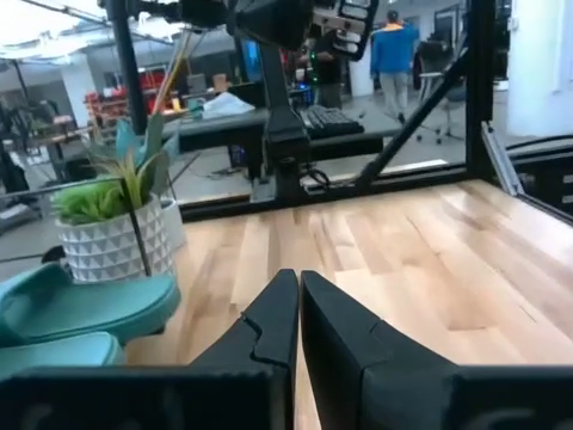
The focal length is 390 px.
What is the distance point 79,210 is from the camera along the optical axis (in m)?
0.482

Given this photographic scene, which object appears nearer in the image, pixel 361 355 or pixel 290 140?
pixel 361 355

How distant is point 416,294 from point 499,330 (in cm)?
9.3

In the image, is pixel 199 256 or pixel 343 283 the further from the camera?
pixel 199 256

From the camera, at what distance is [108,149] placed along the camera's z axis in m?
0.569

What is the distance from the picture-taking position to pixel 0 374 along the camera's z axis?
31.3 cm

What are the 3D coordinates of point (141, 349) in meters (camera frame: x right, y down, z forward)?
(-0.165, 0.152, 0.426)

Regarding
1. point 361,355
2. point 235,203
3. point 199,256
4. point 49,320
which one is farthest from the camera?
point 235,203

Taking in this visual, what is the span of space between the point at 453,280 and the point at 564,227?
0.637 feet

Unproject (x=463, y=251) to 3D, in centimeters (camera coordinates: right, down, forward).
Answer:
(22.9, 4.7, 51.4)

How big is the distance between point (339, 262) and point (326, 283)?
17.72 inches

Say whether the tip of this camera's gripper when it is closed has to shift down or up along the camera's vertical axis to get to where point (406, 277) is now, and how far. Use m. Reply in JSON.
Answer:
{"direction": "down", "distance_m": 0.056}

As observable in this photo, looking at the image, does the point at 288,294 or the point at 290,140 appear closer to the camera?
the point at 288,294

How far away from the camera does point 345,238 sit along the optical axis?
60.5 centimetres

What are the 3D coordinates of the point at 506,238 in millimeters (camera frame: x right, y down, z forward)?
(289, 31, 525)

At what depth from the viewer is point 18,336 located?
1.145ft

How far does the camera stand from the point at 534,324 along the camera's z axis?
1.217 ft

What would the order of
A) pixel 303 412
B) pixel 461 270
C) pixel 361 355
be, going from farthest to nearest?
pixel 461 270 → pixel 303 412 → pixel 361 355

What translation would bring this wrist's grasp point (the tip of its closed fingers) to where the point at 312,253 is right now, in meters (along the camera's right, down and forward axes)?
(0.033, 0.037, 0.465)

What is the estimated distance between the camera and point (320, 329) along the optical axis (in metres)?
0.080

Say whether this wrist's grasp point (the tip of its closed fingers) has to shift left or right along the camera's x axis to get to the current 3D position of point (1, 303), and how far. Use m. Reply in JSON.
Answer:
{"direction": "left", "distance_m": 0.279}

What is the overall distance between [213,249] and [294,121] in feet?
0.909

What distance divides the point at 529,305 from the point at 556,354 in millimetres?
69

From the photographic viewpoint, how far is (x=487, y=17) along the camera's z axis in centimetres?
68.6

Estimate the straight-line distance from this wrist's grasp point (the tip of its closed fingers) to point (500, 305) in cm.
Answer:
37.0

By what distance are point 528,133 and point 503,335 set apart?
3.979m

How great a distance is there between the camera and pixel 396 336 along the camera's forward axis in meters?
0.069
